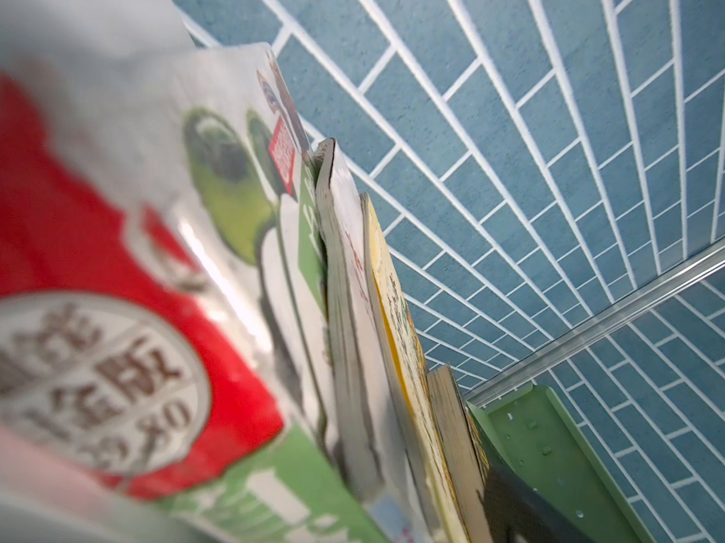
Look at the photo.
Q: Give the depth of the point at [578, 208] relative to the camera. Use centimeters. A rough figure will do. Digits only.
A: 46
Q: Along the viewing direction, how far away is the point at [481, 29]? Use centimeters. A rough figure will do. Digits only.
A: 27
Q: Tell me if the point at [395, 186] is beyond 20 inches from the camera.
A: no
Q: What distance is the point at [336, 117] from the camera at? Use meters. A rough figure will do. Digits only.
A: 0.27
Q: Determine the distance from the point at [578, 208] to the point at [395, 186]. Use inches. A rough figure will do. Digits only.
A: 11
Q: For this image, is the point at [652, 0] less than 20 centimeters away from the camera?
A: no
